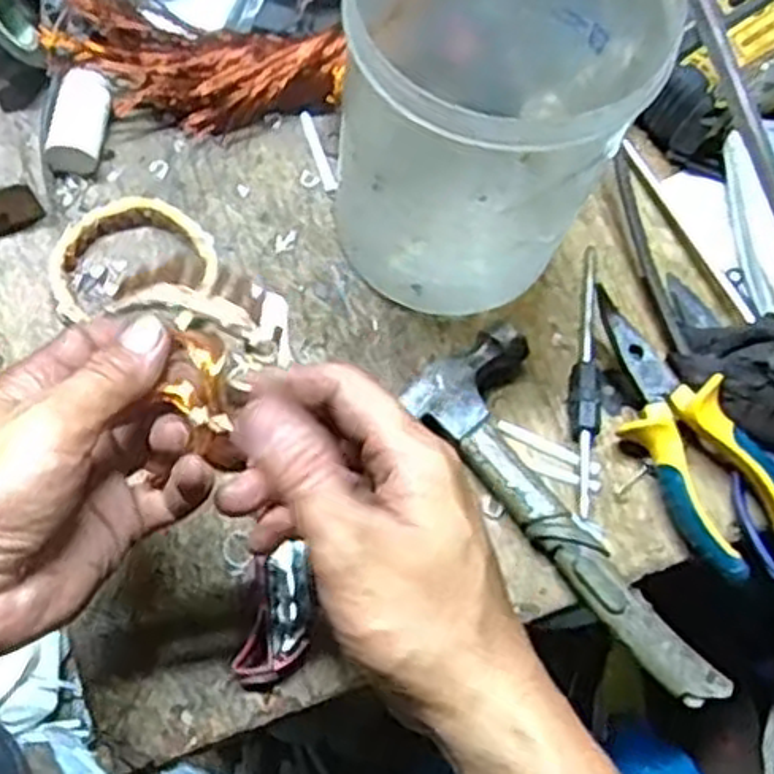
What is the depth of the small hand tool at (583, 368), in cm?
50.7
